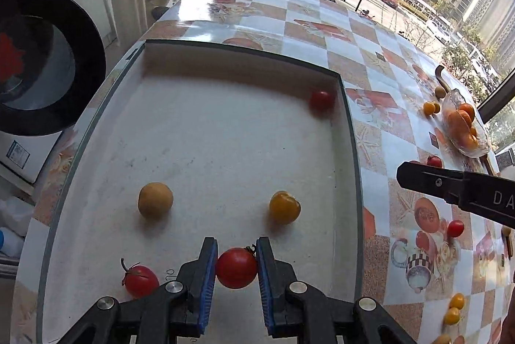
The tan round fruit @ <155, 200> should sit in the middle of the final image. Trimming is not allowed, only adding canvas: which side, right or left?
=> Left
Tap the red tomato @ <236, 268> on its side farthest from the tan round fruit @ <155, 200>. Does it scoot left or right as the camera sees it?
=> Left
